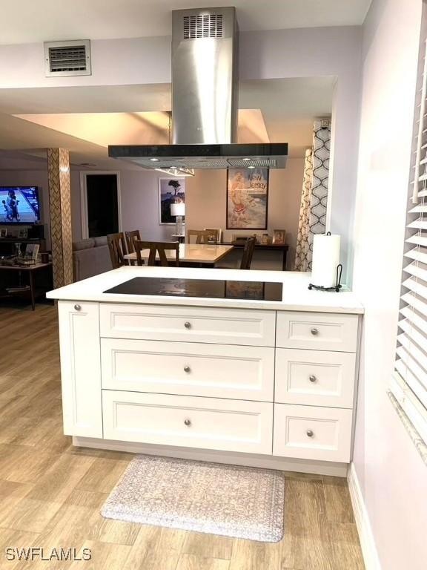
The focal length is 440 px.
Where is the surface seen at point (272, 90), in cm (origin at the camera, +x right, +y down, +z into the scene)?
(36, -119, 267)

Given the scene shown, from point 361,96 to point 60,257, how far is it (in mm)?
4413

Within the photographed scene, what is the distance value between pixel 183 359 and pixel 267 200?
5120mm

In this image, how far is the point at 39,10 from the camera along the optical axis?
2.22m

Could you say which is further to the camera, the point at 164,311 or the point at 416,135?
the point at 164,311

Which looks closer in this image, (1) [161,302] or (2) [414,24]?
(2) [414,24]

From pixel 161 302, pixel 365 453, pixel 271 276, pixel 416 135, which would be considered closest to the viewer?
pixel 416 135

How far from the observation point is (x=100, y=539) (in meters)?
1.73

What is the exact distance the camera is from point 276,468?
220 cm

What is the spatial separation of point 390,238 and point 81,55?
2.15 meters

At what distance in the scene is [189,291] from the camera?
2281mm

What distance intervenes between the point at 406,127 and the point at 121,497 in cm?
187

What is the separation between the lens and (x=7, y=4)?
214cm

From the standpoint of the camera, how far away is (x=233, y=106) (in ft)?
7.64

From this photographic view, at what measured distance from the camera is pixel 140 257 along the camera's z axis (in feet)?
14.6

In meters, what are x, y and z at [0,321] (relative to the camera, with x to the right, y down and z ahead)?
(-2.34, 0.40, 4.81)

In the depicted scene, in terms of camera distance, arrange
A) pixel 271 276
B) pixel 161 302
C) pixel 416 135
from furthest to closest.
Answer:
pixel 271 276 → pixel 161 302 → pixel 416 135

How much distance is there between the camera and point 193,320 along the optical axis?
2.12m

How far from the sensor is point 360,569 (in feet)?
5.24

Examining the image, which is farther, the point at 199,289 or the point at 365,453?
the point at 199,289

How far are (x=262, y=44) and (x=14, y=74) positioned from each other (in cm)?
153

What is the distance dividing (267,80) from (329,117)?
1071 mm

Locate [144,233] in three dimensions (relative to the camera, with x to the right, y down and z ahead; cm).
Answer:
(-152, -114, 969)
